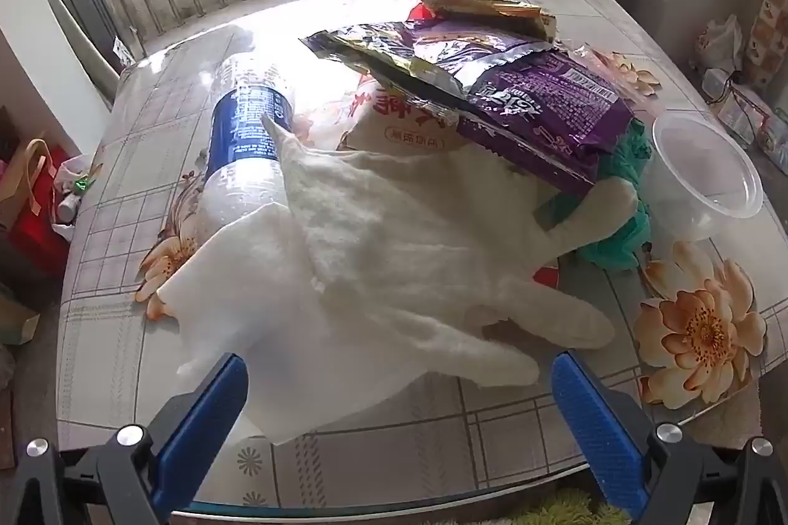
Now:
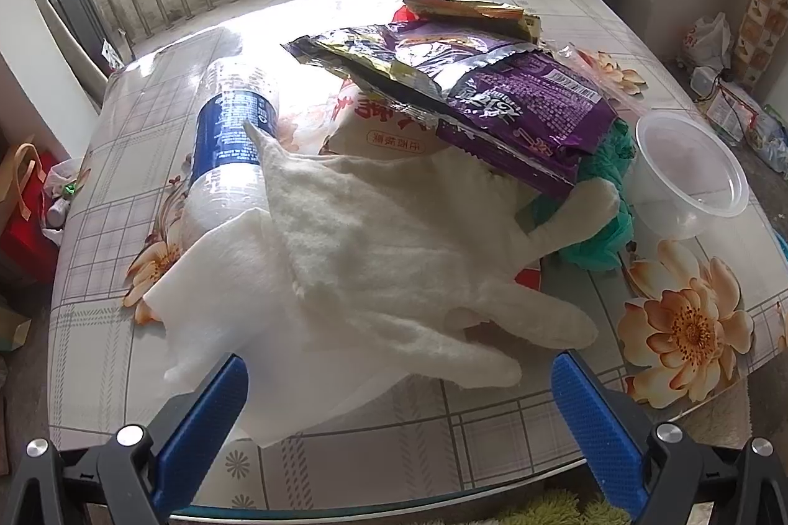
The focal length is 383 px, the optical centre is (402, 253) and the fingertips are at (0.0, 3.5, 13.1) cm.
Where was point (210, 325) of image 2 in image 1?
[226, 320]
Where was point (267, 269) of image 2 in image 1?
[286, 263]
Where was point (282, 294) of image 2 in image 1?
[301, 289]
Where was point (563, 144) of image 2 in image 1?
[583, 142]
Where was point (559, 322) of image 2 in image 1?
[578, 321]
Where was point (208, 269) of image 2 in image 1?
[224, 263]
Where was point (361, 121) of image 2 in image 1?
[380, 118]
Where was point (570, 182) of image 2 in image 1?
[589, 181]
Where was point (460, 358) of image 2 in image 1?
[479, 356]
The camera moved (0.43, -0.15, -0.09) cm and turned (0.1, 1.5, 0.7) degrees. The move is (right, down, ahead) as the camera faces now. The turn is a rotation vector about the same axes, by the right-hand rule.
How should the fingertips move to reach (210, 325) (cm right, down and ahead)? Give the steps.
In image 1: (226, 320)
Lens distortion: too large to triangulate
Depth by eye ≈ 15.3 cm
Right of the camera ≈ -8.6 cm
Down from the camera ≈ 3.2 cm
From the fingertips = (right, down, depth) - fingertips = (-8.6, 3.2, 15.3) - (0.0, 3.5, 13.1) = (-8.6, -0.3, 2.2) cm
Between the fingers? no
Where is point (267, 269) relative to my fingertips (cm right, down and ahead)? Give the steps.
In image 1: (286, 263)
Lens distortion: small
Corrected for the turn = (286, 263) rotated by (-0.1, -1.5, -0.7) degrees = (275, 265)
Parallax in x = 275 - 267 = 8 px, too small to triangulate
Depth by eye ≈ 15.5 cm
Right of the camera ≈ -5.7 cm
Down from the camera ≈ 0.7 cm
From the fingertips = (right, down, depth) - fingertips = (-5.7, 0.7, 15.5) - (0.0, 3.5, 13.1) = (-5.7, -2.8, 2.4) cm
Between the fingers? no
